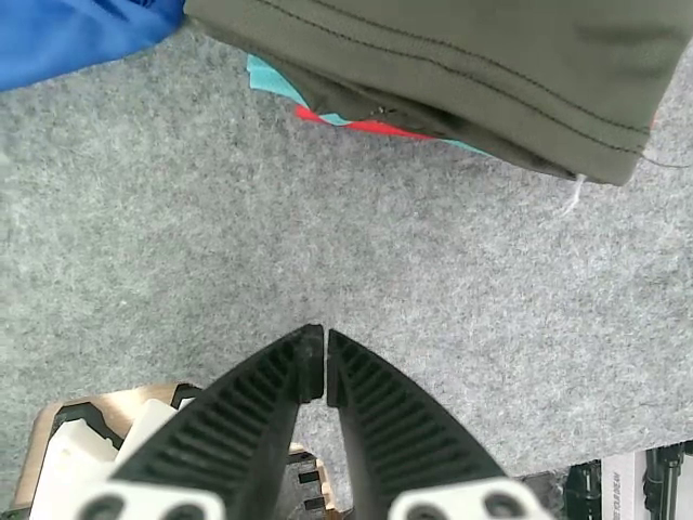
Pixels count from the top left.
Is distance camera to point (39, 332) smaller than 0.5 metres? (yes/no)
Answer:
yes
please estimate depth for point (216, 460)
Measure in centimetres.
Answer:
It's 8.5 centimetres away.
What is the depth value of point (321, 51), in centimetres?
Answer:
I'd say 14.7 centimetres.
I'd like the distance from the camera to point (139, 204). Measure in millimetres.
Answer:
Its depth is about 208 millimetres.
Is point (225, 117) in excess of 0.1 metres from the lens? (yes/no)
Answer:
yes
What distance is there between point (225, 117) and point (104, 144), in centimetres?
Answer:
It's about 5.0 centimetres.
